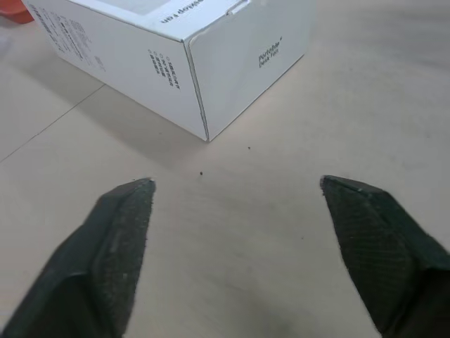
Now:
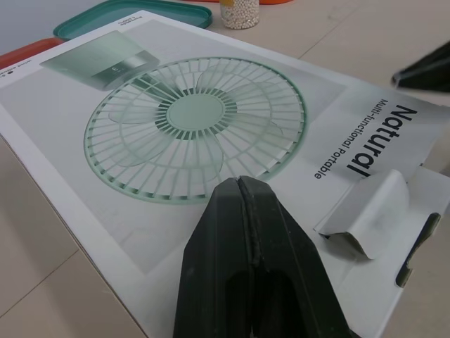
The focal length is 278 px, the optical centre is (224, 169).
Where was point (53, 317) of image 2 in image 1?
[86, 127]
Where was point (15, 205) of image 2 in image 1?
[45, 86]
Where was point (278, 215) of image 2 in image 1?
on the gripper
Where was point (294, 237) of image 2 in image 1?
on the gripper
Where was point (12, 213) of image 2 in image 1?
[43, 90]
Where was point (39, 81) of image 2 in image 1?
out of view
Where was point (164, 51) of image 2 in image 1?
out of view
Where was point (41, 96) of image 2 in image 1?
out of view
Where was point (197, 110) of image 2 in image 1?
out of view
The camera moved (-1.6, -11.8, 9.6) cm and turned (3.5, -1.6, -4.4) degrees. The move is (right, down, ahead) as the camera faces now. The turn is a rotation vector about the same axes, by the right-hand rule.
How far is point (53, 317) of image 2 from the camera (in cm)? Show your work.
Same point in image 1: (86, 127)
Lens distortion: small
With the camera's turn undone = (86, 127) rotated by (-3.5, 1.6, 4.4) degrees = (100, 135)
Disparity in y = 135 - 317 = -182 px
Pixels from centre = 135 - 169 = -34 px
Depth = (focal length * move down - pixels from centre * move ahead) / disparity = (278 * (-11.8) - (-34) * 9.6) / (-182) = (-3280.4 - (-326.4)) / (-182) = -2954 / (-182) = 16.2 cm
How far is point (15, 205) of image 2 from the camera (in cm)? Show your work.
Same point in image 1: (45, 86)
Lens distortion: small
With the camera's turn undone = (45, 86) rotated by (-3.5, 1.6, 4.4) degrees = (65, 93)
Disparity in y = 93 - 205 = -112 px
Pixels from centre = 93 - 169 = -76 px
Depth = (focal length * move down - pixels from centre * move ahead) / disparity = (278 * (-11.8) - (-76) * 9.6) / (-112) = (-3280.4 - (-729.6)) / (-112) = -2550.8 / (-112) = 22.8 cm
